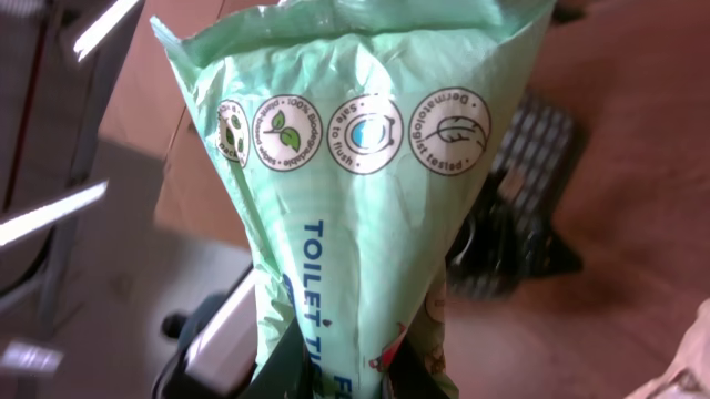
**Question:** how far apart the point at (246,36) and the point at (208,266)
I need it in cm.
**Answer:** about 397.4 cm

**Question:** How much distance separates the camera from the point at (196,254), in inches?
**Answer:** about 143.4 in

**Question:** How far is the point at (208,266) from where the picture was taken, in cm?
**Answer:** about 370.6 cm

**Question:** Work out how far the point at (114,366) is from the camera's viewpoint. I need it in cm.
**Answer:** about 346.9 cm

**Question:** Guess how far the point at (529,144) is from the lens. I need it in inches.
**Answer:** about 22.7 in

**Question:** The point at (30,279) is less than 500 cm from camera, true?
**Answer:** yes

